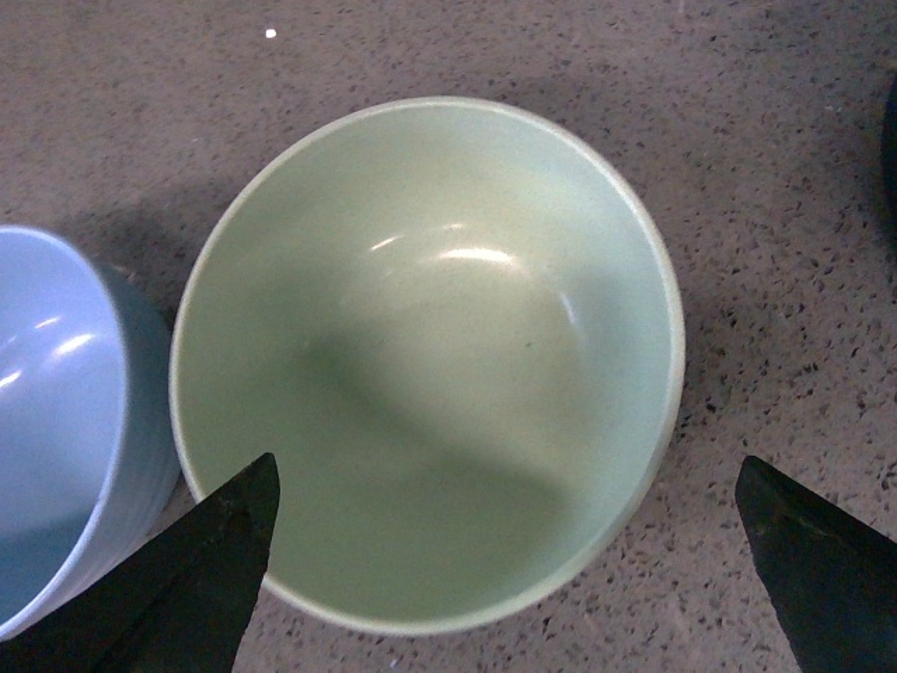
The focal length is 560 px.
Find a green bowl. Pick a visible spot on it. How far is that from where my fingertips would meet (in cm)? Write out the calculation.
Where the fingertips would meet: pixel (492, 468), depth ≈ 10.0 cm
Green bowl: pixel (430, 311), depth ≈ 18.4 cm
Forward = object depth - fingertip depth = 18.4 - 10.0 = 8.4 cm
Right of the fingertips ≈ -1.4 cm
Down from the fingertips ≈ -3.3 cm
Distance = √(forward² + right² + down²) = √(8.4² + (-1.4)² + (-3.3)²) = 9.1 cm
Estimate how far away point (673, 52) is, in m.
0.182
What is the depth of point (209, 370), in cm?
14.8
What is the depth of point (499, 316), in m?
0.180
